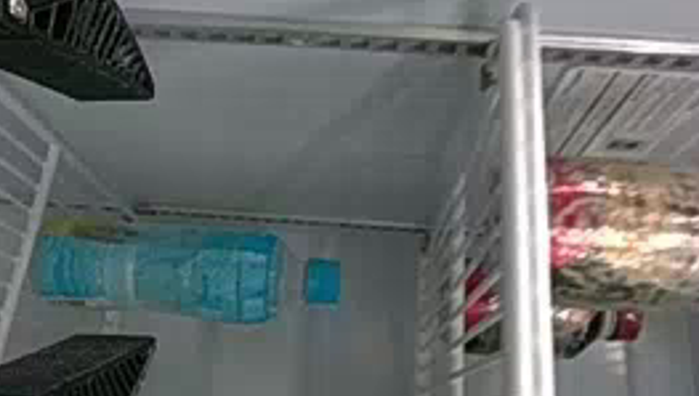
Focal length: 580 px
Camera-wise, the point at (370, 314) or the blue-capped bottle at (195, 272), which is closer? the blue-capped bottle at (195, 272)
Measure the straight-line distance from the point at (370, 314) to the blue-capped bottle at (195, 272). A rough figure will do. 22 cm
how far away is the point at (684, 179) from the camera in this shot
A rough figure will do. 23 cm
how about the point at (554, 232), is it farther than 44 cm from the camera no
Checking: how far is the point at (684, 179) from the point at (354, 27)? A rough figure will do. 16 cm
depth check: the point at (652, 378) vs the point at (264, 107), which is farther the point at (652, 378)
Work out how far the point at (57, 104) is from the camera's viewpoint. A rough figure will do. 36 cm
